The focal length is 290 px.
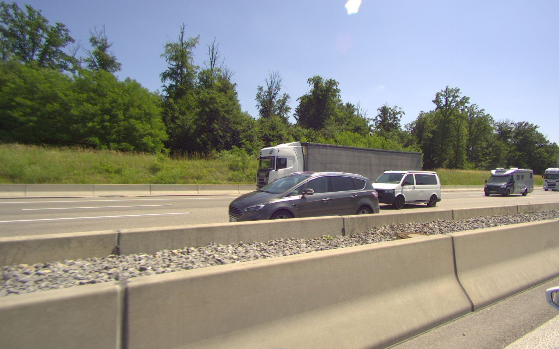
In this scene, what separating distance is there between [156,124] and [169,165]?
12.5 metres

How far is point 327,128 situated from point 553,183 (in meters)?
41.4

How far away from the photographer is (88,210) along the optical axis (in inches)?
440

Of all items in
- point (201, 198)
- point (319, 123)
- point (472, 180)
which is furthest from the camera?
point (319, 123)

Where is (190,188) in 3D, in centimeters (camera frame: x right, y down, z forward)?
(-725, 90, 2275)

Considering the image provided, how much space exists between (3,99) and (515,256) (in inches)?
1692

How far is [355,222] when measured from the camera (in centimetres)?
527

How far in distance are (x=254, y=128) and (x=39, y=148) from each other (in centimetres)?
2857

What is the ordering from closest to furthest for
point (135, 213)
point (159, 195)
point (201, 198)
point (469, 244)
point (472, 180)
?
point (469, 244) < point (135, 213) < point (201, 198) < point (159, 195) < point (472, 180)

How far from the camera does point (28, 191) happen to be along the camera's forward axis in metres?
17.7

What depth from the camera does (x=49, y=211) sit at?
34.9 ft

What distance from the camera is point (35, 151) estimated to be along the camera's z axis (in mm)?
26611

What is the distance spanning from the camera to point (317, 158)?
21.1m

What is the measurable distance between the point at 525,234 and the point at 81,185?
2259 cm

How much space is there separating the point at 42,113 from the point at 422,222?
121 feet

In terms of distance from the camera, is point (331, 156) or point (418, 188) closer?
point (418, 188)

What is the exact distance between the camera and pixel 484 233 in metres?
3.95

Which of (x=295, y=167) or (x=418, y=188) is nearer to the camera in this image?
(x=418, y=188)

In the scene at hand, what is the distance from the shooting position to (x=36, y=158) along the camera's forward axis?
2267cm

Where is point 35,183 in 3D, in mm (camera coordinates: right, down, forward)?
(-15421, 446, 17936)

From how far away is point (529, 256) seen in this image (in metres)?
4.54

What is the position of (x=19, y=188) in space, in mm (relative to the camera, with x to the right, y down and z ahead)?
(-16051, 714, 17530)
